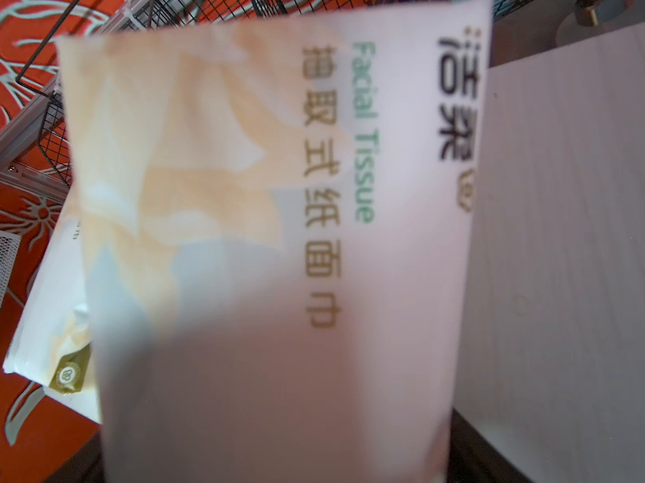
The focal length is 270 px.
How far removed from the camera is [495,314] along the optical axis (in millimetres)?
114

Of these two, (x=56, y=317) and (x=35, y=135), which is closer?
(x=56, y=317)

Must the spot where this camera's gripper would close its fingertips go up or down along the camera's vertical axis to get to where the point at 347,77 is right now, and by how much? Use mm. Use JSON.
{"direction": "up", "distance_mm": 77}

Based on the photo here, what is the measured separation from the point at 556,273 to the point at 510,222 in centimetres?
2.2

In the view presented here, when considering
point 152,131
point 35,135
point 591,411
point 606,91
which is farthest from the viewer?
point 35,135

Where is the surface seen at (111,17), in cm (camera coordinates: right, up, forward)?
(-24.9, 24.6, 28.5)

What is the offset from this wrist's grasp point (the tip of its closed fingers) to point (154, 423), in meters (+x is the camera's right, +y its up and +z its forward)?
(-0.025, 0.013, -0.042)

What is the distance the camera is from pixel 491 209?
123 mm

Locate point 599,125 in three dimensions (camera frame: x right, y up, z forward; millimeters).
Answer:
(105, 42, 116)

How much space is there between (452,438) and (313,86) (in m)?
0.08

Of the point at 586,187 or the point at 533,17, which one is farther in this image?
the point at 533,17

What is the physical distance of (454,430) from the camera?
0.234 feet

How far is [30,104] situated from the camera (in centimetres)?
35.4

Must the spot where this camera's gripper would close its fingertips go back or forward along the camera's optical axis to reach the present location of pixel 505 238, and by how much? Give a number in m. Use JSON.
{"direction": "forward", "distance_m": 0.023}

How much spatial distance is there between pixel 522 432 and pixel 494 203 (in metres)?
0.08

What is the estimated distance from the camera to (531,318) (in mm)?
109

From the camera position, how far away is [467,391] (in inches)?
4.33

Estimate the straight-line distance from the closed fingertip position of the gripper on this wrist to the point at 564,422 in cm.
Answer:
8.8

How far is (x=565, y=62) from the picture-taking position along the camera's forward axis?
12.6 centimetres

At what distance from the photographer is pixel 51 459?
46.1 cm

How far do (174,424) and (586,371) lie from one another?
4.92 inches

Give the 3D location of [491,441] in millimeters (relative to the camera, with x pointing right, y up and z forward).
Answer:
(58, -66, 104)

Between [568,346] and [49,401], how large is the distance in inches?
30.12

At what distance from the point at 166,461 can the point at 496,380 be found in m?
0.11

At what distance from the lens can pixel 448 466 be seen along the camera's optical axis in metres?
0.07

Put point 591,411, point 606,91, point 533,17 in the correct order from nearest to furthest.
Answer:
point 591,411
point 606,91
point 533,17

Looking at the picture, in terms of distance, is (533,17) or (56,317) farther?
(533,17)
